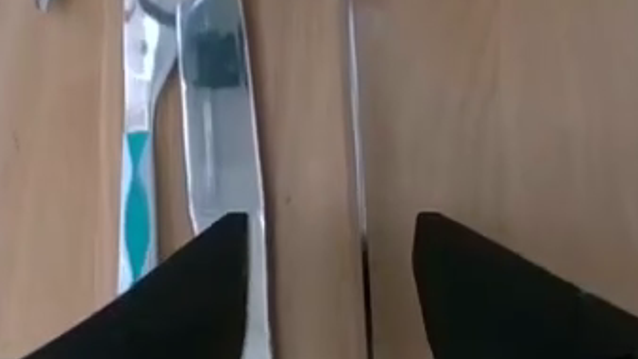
Prompt: Is a small rightward camera yaw a good way to centre the knife at (x=216, y=59)?
A) no B) yes
Response: A)

Prompt: Gust hitting the knife at (x=216, y=59) on its centre-facing side: would it move right or left in the photo?
A) right B) left
Response: B)

